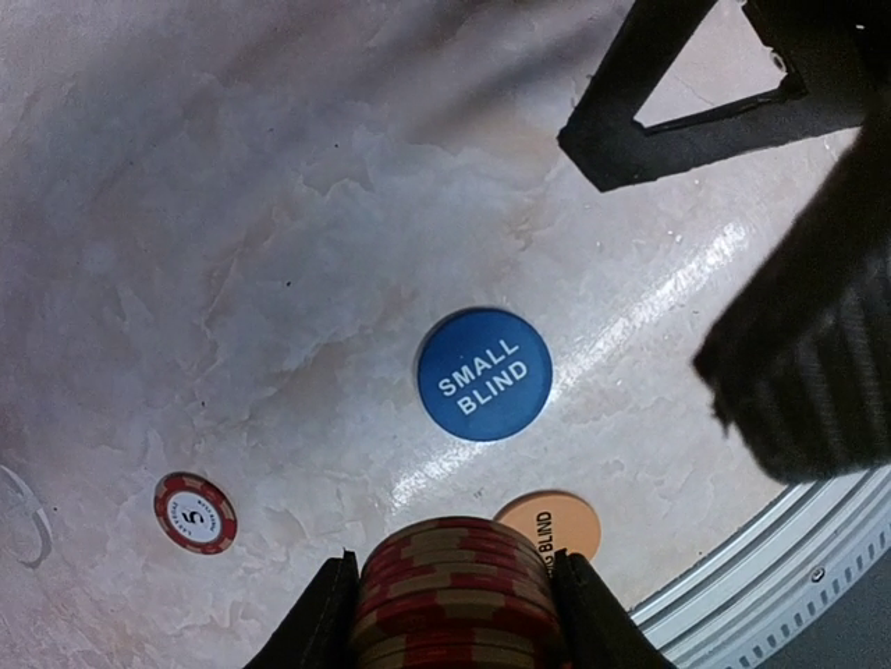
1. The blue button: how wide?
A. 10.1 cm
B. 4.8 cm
B. 4.8 cm
